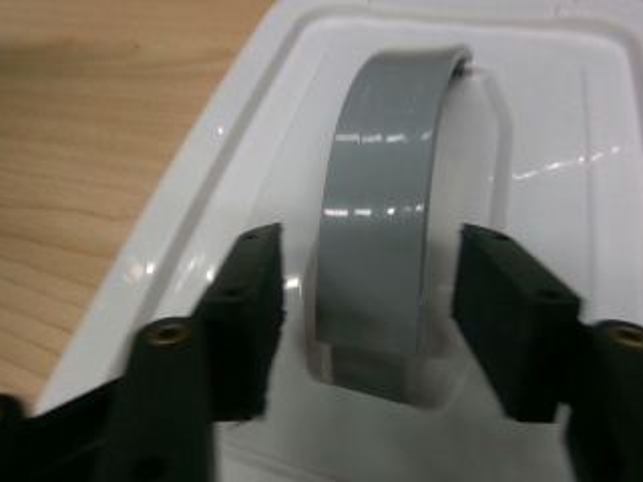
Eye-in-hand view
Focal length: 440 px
Find the depth of the handle located at (384, 231). Roughly is fine. Write numbers in words. Ten centimetres
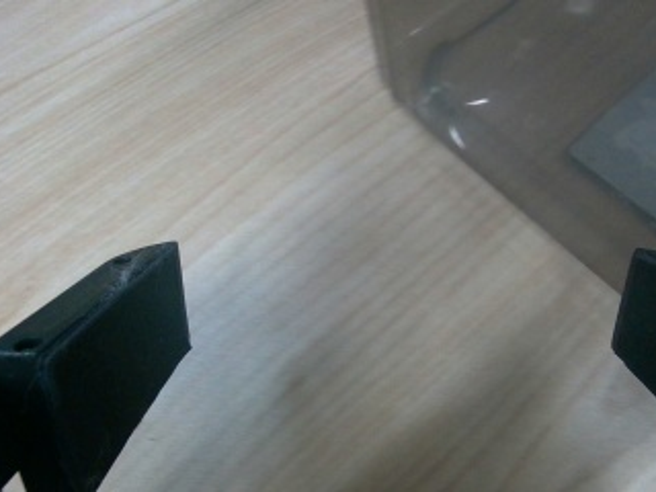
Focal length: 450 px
Find the depth of the spot at (585, 199). Roughly is fine. Write numbers in words. Thirteen centimetres
